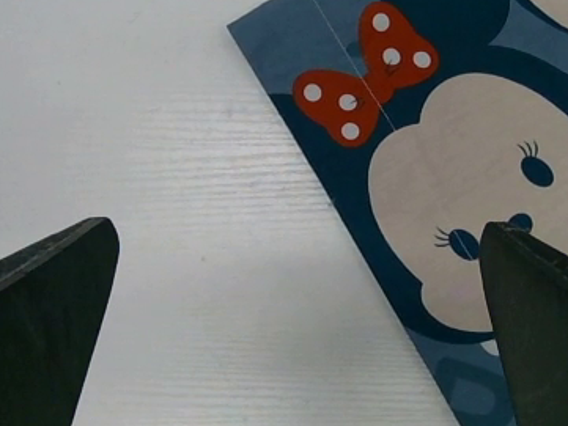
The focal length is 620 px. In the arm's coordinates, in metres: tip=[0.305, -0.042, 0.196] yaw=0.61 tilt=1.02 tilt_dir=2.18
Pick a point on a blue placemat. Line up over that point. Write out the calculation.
Blue placemat: pixel (545, 57)
Where the gripper would land: (315, 238)
Gap right in the image ≈ 0.124 m
Gap up in the image ≈ 0.097 m
Image right, in the arm's axes = (cos(yaw), sin(yaw)) = (cos(0.61), sin(0.61)) = (0.820, 0.573)
Image up, in the arm's axes = (-sin(yaw), cos(yaw)) = (-0.573, 0.820)
Move = gap right · image right + gap up · image up = 0.124 · (0.820, 0.573) + 0.097 · (-0.573, 0.820) = (0.046, 0.151) m
Goal = tip + move = (0.305, -0.042) + (0.046, 0.151) = (0.351, 0.109) m
Distance to move = √(0.046² + 0.151²) = 0.158 m
Lined up to begin with (within 0.02 m)? 0.158 ≥ 0.02, so no
